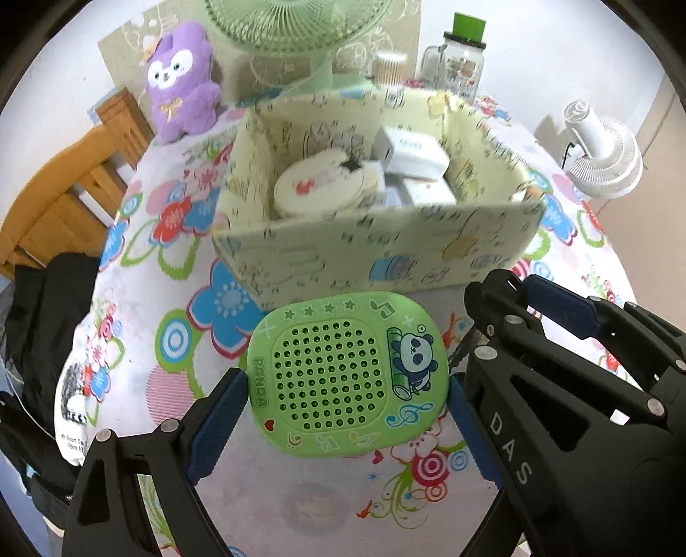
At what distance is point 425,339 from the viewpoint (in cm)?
11.4

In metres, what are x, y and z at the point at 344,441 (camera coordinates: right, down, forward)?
(0.000, 0.059, 0.098)

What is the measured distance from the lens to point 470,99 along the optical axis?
0.321 meters

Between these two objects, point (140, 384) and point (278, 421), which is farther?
point (140, 384)

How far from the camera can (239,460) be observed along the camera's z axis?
15.9 cm

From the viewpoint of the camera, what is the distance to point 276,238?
11.8 cm

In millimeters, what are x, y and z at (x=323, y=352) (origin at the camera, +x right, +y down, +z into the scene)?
(-10, 24, 114)

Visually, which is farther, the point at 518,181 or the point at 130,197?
the point at 130,197

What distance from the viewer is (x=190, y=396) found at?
0.584 feet

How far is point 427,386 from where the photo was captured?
105mm

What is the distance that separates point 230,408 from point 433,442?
143 millimetres

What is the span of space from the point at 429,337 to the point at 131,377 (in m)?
0.258

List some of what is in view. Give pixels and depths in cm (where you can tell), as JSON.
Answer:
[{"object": "green panda speaker", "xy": [350, 372], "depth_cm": 11.0}, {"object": "wooden chair", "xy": [64, 188]}, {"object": "pale yellow fabric storage box", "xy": [377, 256], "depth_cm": 14.3}]

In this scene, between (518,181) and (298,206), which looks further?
(298,206)

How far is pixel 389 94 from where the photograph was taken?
0.578ft

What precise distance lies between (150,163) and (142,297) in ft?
0.918

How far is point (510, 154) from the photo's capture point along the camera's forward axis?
0.139 metres

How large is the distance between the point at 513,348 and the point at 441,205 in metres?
0.075
